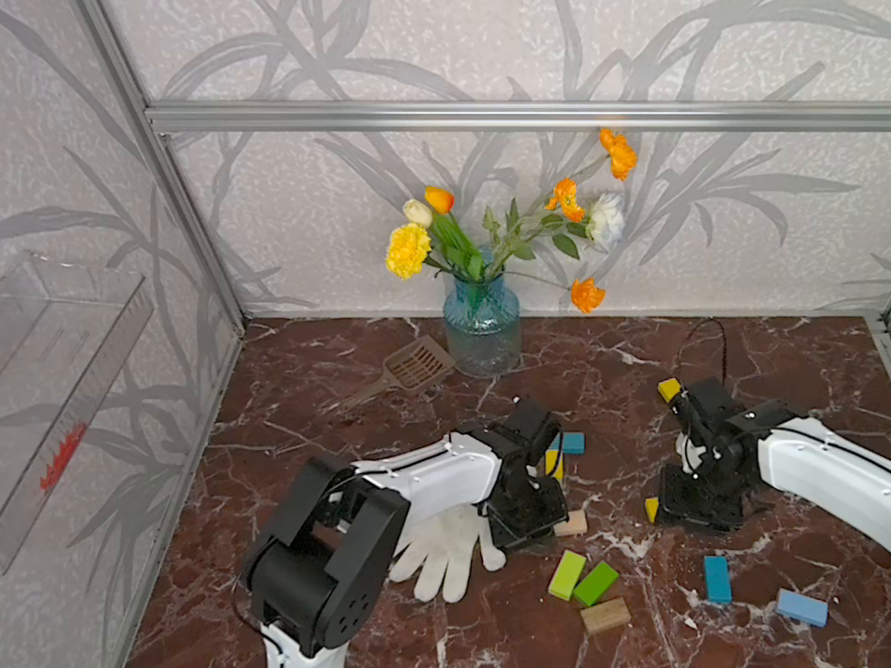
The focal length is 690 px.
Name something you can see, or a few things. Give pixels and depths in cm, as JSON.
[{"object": "dark wood block", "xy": [611, 614], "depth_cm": 88.2}, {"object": "lime green block", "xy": [570, 566], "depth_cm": 92.5}, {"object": "blue glass vase", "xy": [485, 344], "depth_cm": 106.5}, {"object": "dark green block", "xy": [594, 587], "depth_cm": 90.7}]
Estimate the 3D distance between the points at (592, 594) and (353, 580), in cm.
46.3
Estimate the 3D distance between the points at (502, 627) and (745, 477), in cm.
38.9
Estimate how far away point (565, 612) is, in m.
0.895
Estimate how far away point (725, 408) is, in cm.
75.5
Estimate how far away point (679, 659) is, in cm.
85.7
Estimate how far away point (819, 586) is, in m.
0.920
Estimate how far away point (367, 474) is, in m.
0.559
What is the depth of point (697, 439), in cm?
77.0
